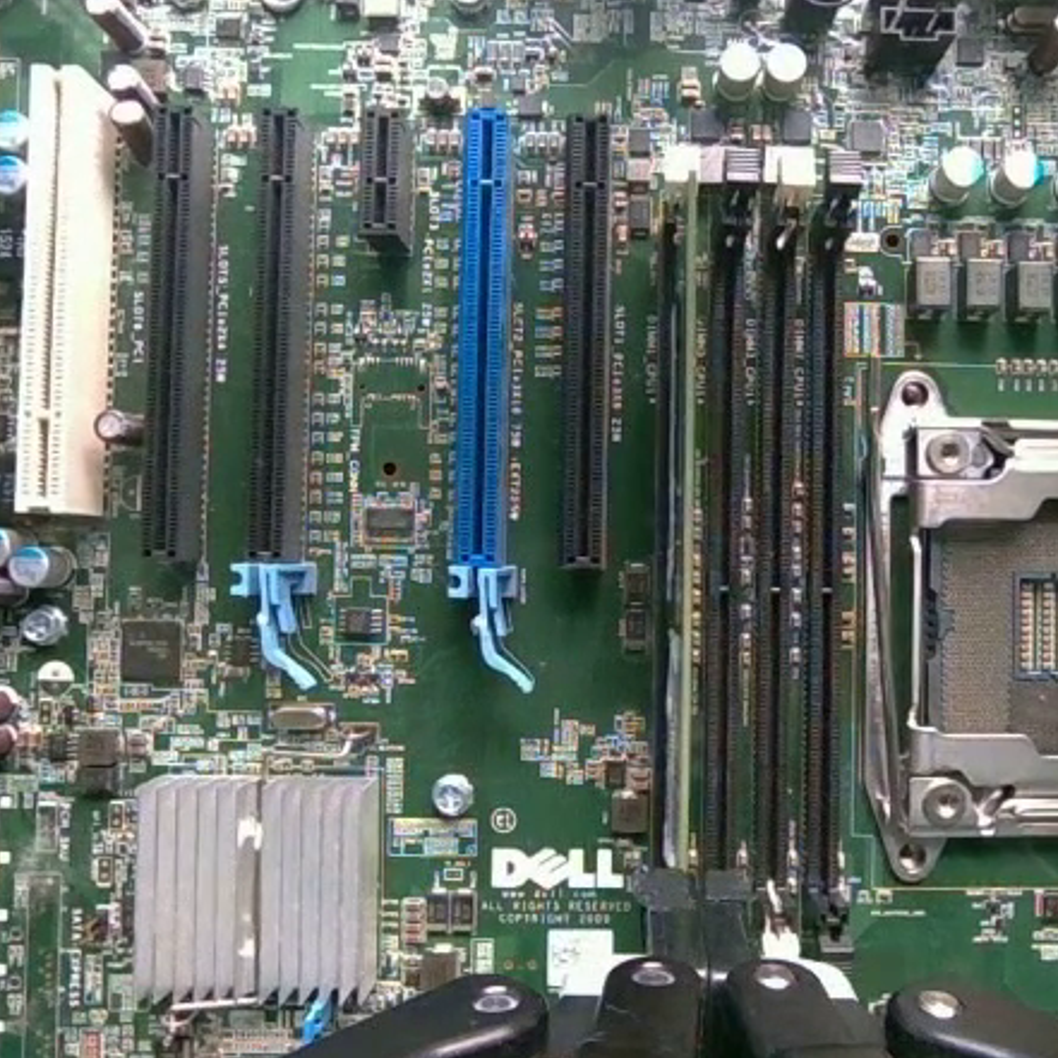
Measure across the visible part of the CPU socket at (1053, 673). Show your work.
True size ≈ 8.4 cm
Edges: (1053, 423), (1053, 836)
Size in the image = 836 − 423 = 413 px
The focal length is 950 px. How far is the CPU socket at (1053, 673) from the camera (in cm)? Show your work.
Distance from the camera = focal length × true size ÷ size in the image = 950 × 8.4 ÷ 413 = 19.3 cm
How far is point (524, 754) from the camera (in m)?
0.19
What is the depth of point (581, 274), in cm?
19.1
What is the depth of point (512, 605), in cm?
19.4
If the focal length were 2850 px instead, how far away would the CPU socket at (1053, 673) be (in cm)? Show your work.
Distance from the camera = focal length × true size ÷ size in the image = 2850 × 8.4 ÷ 413 = 58.0 cm
